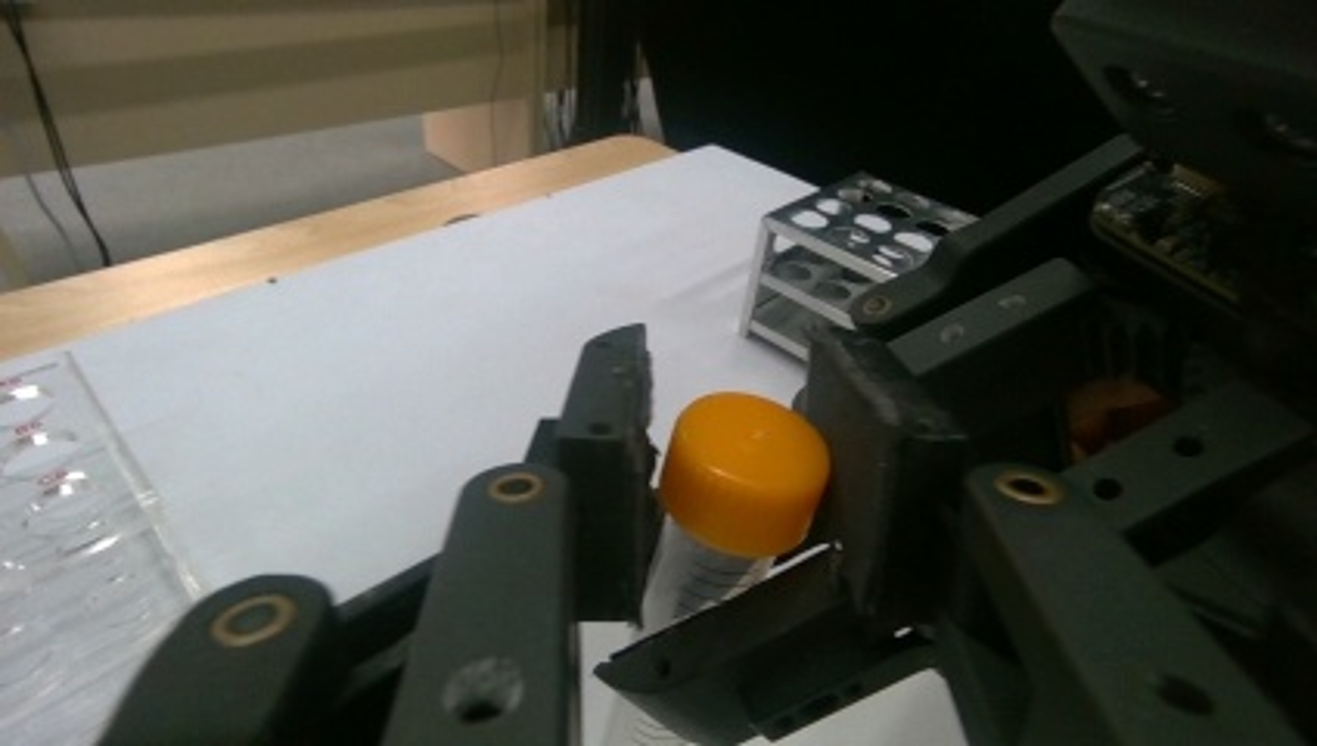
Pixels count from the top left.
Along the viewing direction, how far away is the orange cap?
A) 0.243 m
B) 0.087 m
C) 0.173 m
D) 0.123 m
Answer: B
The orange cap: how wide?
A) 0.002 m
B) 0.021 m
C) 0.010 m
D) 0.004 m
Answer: B
